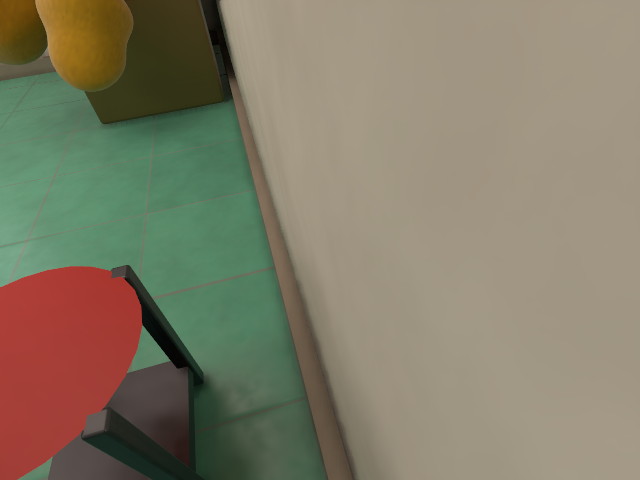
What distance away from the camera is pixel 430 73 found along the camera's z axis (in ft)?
0.312

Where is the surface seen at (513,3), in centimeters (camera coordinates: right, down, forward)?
(3.4, -4.1, 6.4)

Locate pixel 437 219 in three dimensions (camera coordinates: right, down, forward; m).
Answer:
(0.036, -0.006, 0.111)

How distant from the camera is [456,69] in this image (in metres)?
0.084

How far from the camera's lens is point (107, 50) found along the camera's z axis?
61.49 inches

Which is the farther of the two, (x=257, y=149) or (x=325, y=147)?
(x=257, y=149)

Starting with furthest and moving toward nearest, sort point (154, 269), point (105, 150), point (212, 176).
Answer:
point (105, 150) → point (212, 176) → point (154, 269)

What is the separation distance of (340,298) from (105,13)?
175.2cm

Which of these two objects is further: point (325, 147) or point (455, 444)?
point (325, 147)

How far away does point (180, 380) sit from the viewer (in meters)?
0.852

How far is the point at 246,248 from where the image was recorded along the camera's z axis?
1.293m

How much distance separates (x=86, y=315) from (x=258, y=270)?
65.6 cm

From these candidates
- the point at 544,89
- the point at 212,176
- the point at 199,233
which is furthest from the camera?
the point at 212,176

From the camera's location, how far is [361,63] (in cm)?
14.1

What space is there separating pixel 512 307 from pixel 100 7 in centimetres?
191.0

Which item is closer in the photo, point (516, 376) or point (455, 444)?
point (516, 376)

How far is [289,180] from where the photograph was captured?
0.538 meters

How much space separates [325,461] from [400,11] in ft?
2.623

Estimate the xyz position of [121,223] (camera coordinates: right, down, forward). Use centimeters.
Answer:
(-78.6, -6.5, 144.0)

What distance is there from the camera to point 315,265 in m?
0.474

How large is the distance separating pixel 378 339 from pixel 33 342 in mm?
584

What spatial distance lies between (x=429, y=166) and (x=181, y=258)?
1.287 m

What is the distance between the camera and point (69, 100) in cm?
234.0
